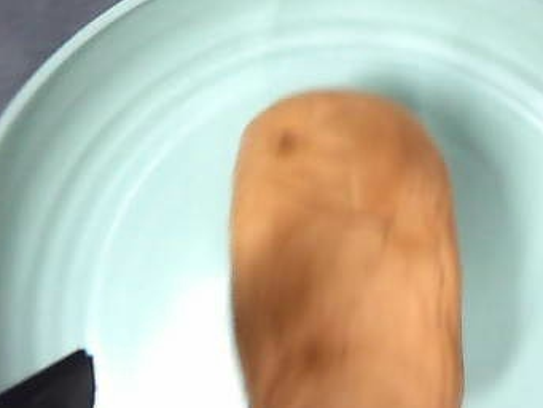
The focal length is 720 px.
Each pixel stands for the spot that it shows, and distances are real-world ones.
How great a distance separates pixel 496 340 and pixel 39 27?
0.518 ft

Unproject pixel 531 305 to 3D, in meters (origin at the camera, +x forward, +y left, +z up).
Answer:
(0.179, -0.066, -0.026)

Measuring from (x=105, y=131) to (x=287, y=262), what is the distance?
0.08 metres

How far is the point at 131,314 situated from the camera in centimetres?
20.0

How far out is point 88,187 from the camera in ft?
0.66

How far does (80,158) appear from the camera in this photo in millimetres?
198

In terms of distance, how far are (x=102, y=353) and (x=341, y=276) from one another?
8.8cm

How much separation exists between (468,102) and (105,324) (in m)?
0.11

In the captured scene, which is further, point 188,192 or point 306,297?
point 188,192

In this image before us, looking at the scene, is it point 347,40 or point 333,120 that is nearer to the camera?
point 333,120

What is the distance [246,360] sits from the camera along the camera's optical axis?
5.95 inches

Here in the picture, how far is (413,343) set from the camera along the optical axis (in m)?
0.14

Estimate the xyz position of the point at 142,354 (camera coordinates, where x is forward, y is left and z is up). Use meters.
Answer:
(0.199, 0.035, -0.041)

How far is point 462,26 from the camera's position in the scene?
0.18 m

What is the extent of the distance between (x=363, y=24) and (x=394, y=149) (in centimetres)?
5.1

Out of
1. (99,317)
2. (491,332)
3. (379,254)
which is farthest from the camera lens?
(99,317)

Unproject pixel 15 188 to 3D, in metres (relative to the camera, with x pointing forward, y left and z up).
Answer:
(0.194, 0.066, 0.004)

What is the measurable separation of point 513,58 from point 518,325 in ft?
0.22

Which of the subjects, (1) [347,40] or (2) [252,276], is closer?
(2) [252,276]

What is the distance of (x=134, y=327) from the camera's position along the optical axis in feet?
0.66

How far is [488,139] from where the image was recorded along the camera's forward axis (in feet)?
0.60

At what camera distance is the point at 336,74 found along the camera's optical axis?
19.1cm

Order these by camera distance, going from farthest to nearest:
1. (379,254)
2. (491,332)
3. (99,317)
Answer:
(99,317)
(491,332)
(379,254)
